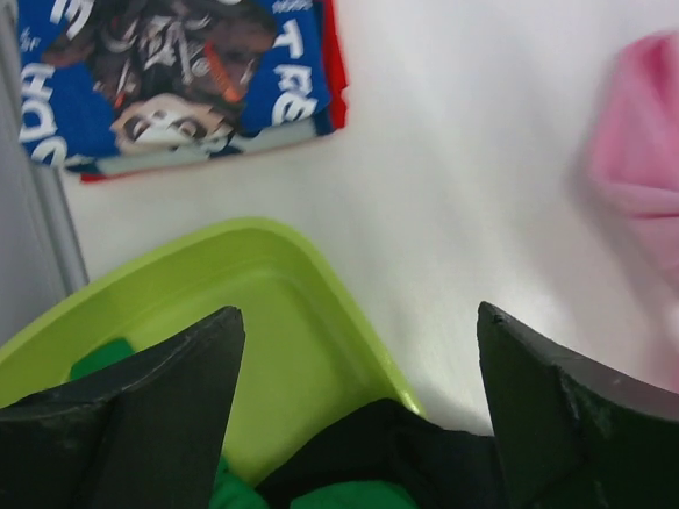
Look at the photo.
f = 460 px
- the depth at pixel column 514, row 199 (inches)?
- roughly 14.9 in
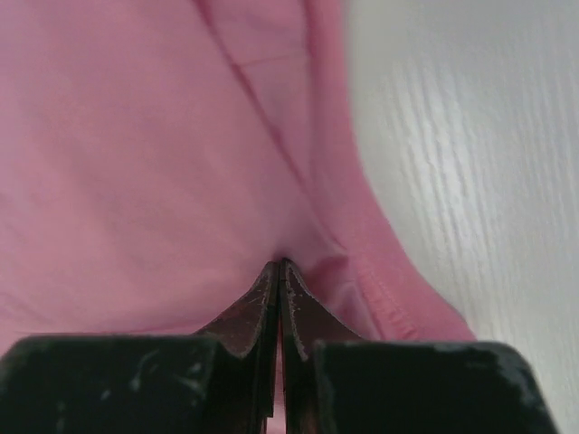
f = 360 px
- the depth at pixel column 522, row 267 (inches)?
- roughly 5.7 in
